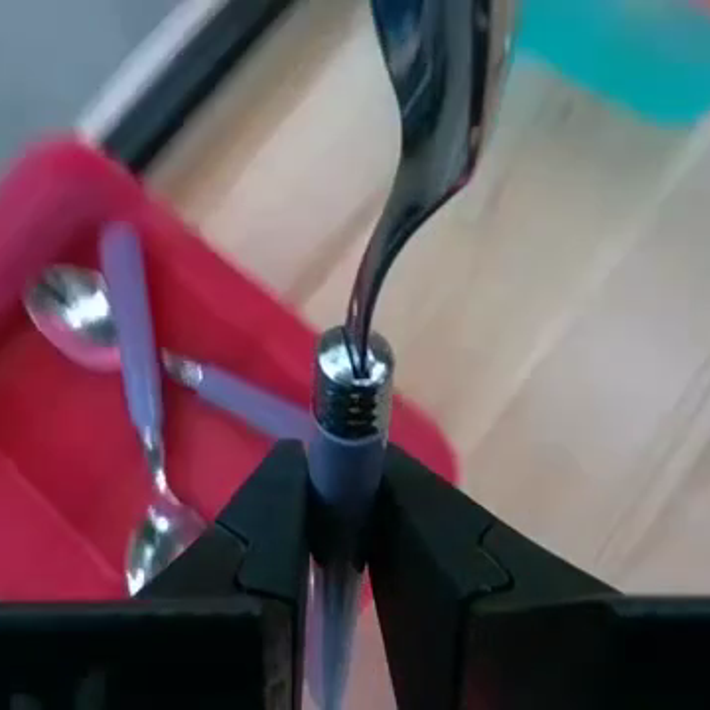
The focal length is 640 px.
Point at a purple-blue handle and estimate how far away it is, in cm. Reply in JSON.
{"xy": [123, 249], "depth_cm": 25.3}
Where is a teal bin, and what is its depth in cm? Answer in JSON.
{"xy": [665, 56], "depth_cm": 22.6}
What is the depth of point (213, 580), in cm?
6.1
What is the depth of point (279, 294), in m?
0.268
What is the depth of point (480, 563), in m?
0.065
